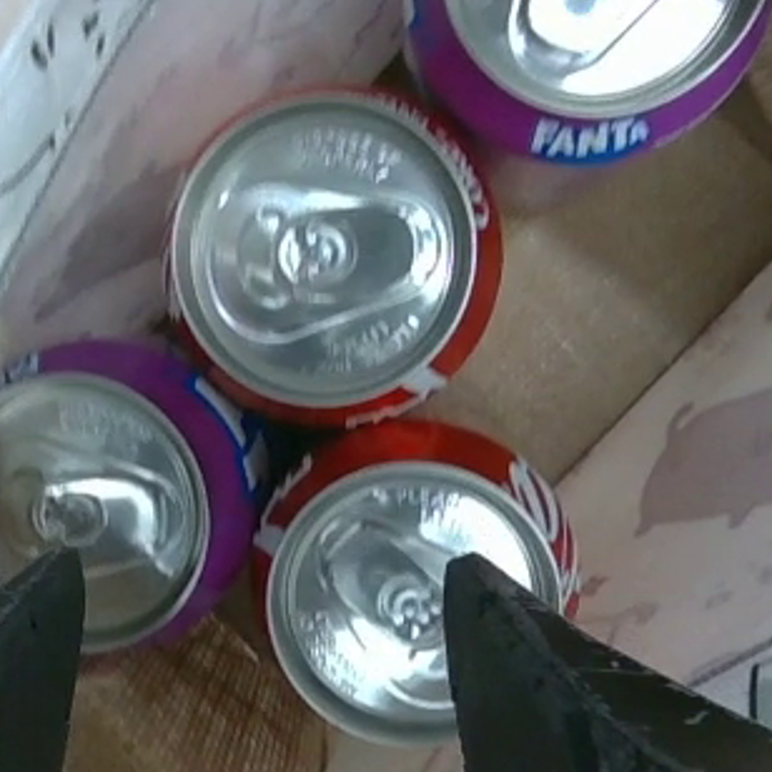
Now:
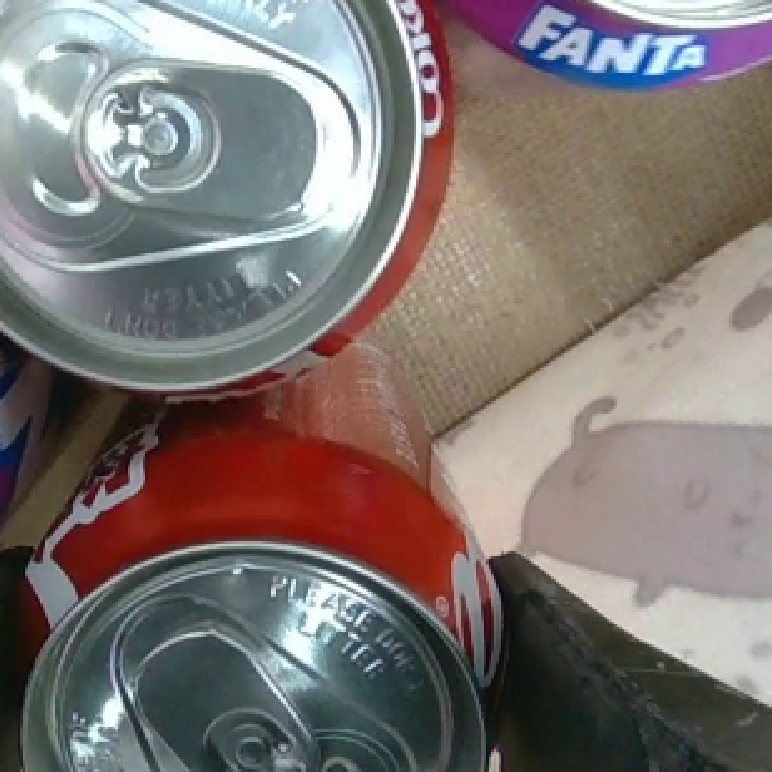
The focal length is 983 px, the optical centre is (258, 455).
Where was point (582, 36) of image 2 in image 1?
[566, 135]
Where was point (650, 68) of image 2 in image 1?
[615, 146]
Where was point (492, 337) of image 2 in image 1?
[591, 387]
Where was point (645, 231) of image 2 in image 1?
[691, 281]
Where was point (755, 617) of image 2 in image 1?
out of view
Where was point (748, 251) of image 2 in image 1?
out of view
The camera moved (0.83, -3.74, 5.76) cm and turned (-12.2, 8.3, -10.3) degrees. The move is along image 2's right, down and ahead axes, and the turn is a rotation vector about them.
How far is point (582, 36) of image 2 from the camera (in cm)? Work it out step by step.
Match in image 1: (566, 135)
Lens distortion: small
With the camera's turn undone = (566, 135) rotated by (12.2, -8.3, 10.3) degrees = (510, -45)
Shift in y = -45 - 36 = -81 px
Pixels from centre = -45 - 455 = -500 px
Depth = (focal length * move down - pixels from centre * move ahead) / shift = (983 * (-3.74) - (-500) * 5.76) / (-81) = (-3676.42 - (-2880)) / (-81) = -796.42 / (-81) = 9.8 cm
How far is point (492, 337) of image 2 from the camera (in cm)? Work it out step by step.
Match in image 1: (591, 387)
Lens distortion: small
With the camera's turn undone = (591, 387) rotated by (12.2, -8.3, 10.3) degrees = (472, 227)
Shift in y = 227 - 337 = -110 px
Pixels from centre = 227 - 455 = -228 px
Depth = (focal length * move down - pixels from centre * move ahead) / shift = (983 * (-3.74) - (-228) * 5.76) / (-110) = (-3676.42 - (-1313.28)) / (-110) = -2363.14 / (-110) = 21.5 cm
